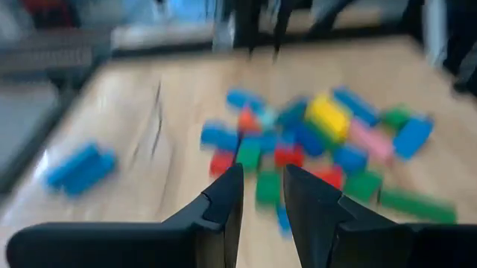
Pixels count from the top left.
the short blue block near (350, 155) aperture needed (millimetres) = 42
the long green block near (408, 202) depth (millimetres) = 270
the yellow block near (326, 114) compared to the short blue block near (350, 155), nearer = short blue block
